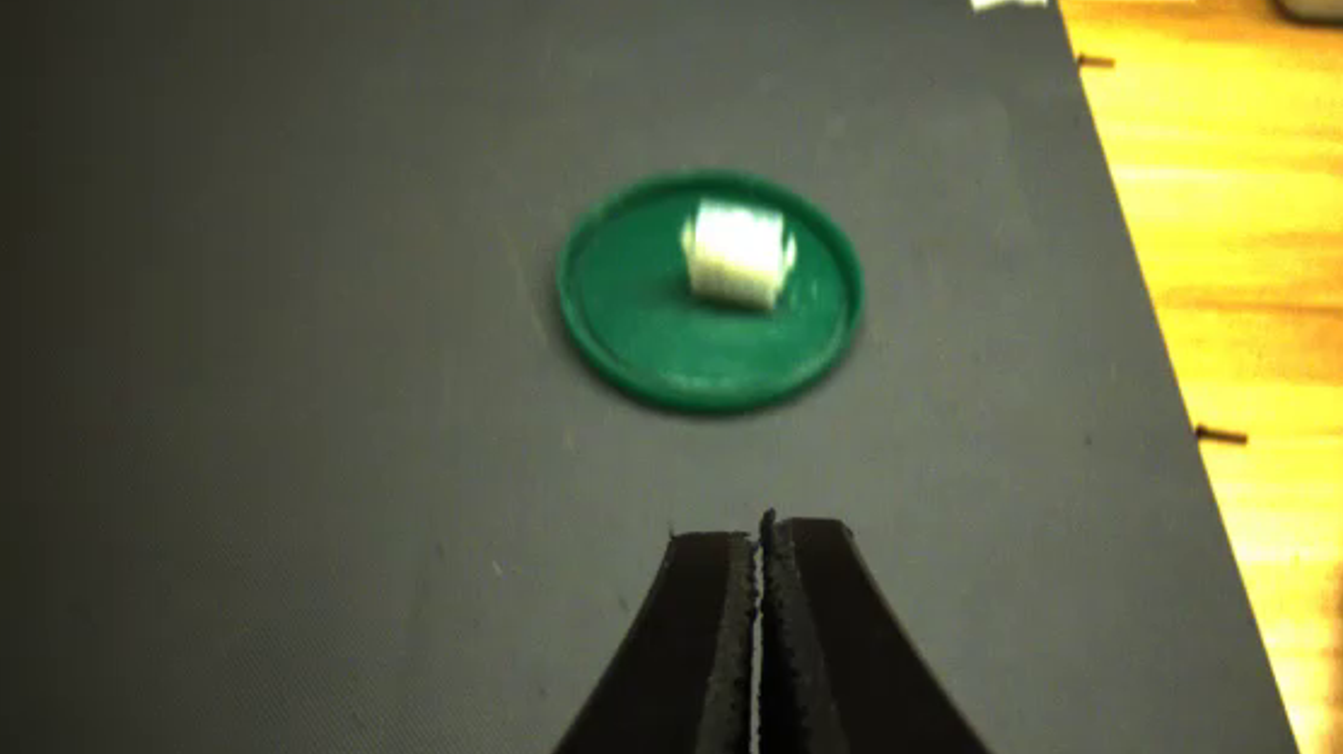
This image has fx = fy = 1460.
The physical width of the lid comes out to 0.085 metres.
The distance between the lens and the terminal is 0.398 metres.
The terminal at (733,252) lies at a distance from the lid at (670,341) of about 0.030 metres.
